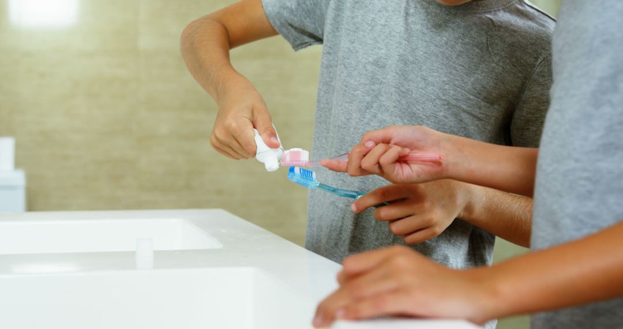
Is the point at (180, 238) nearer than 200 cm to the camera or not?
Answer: yes
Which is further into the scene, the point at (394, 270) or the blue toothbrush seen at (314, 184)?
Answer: the blue toothbrush seen at (314, 184)
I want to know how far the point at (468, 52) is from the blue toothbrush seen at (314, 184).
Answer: about 26.1 cm
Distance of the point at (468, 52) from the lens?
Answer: about 116.7 cm
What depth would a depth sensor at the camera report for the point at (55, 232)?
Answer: about 125.8 cm
